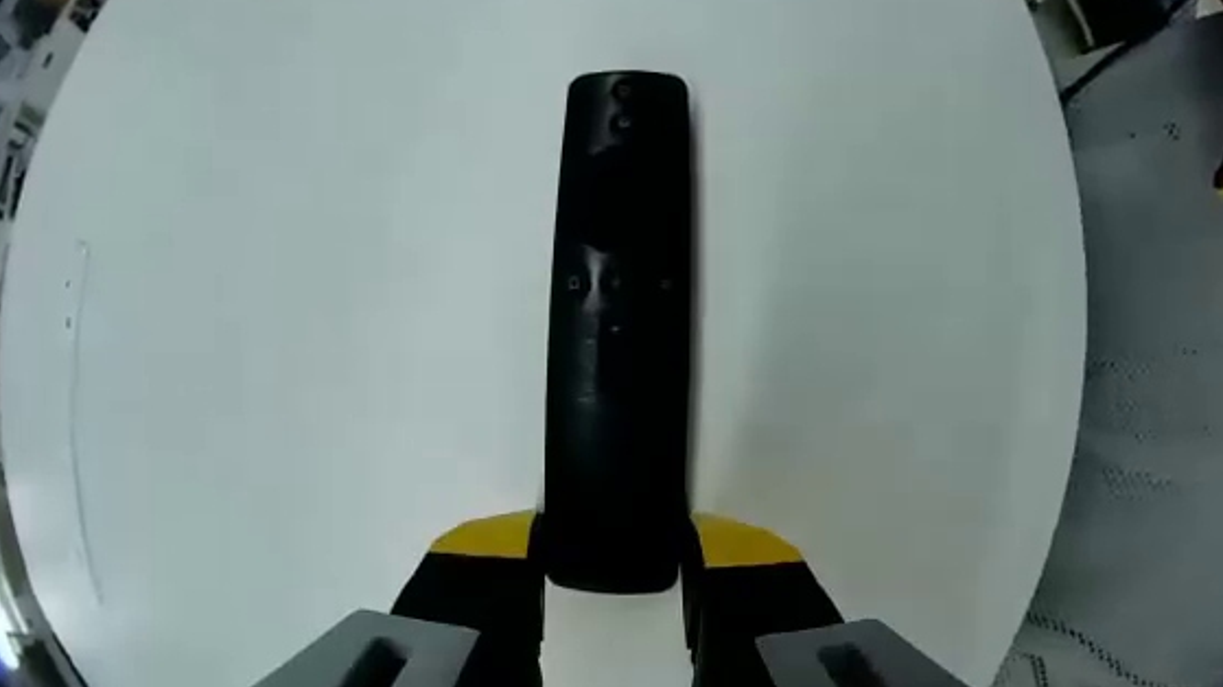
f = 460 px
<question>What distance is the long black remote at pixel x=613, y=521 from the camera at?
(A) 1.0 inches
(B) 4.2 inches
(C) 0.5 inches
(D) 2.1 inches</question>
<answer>(B) 4.2 inches</answer>
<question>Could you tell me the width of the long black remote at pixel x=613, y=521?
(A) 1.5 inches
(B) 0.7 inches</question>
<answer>(A) 1.5 inches</answer>
